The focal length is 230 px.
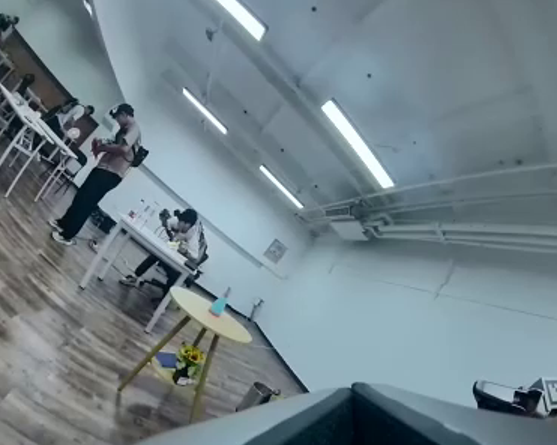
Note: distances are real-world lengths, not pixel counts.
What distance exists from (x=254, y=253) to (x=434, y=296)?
5.090m

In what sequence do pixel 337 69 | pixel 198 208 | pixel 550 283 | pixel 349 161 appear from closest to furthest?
pixel 550 283 → pixel 337 69 → pixel 349 161 → pixel 198 208

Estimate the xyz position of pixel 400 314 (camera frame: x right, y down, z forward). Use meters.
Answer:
(1.694, 1.311, 2.716)

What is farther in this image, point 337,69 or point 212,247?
point 212,247

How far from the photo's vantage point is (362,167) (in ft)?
12.889

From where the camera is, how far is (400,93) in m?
2.630

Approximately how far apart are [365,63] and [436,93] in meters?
1.013

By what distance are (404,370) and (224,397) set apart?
2084 mm

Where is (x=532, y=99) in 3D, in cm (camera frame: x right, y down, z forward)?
(250.7, -155.1, 137.2)

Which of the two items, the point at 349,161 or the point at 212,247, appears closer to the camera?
the point at 349,161

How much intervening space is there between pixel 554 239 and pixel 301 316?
15.295 feet

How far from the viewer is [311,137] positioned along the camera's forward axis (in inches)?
174.38

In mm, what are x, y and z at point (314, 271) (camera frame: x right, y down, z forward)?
(890, 1243, 5704)

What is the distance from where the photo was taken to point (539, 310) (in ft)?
3.869

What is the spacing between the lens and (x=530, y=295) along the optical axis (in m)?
1.360

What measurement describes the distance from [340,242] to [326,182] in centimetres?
163.6

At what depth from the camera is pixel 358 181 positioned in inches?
161.34

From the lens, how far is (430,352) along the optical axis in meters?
1.951

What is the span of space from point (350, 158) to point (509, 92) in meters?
2.711

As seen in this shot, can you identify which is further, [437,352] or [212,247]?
[212,247]

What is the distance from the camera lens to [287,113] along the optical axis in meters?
4.350

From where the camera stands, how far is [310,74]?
3.395m

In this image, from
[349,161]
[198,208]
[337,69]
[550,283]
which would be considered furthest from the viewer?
[198,208]
